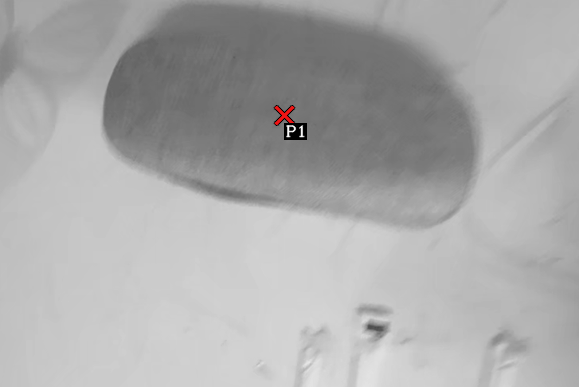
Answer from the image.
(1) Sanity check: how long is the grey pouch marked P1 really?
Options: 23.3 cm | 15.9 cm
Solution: 15.9 cm
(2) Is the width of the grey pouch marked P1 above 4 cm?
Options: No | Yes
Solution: Yes
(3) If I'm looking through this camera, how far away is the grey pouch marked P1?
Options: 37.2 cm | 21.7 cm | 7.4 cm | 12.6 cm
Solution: 21.7 cm
